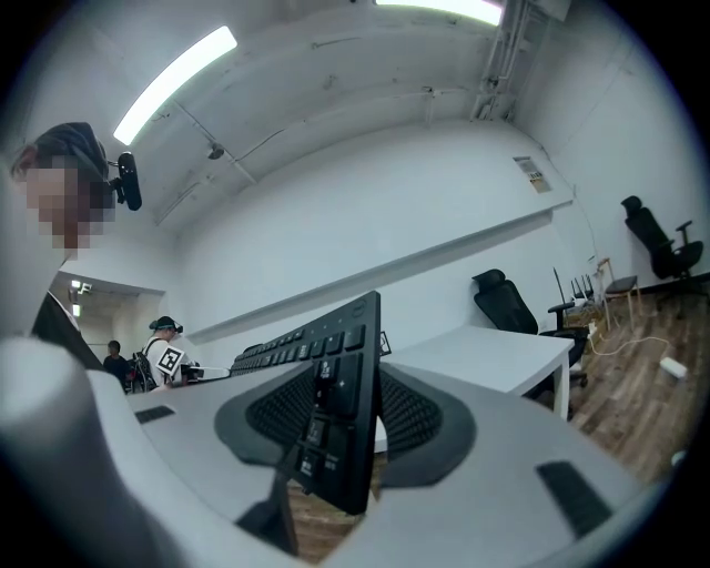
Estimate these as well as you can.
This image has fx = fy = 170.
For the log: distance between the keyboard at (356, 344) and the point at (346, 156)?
distance from the keyboard at (356, 344) to the point at (346, 156) is roughly 104.8 centimetres
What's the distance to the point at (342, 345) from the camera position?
The distance from the camera to the point at (342, 345) is 11.6 centimetres.
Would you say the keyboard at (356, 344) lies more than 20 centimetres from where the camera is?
no
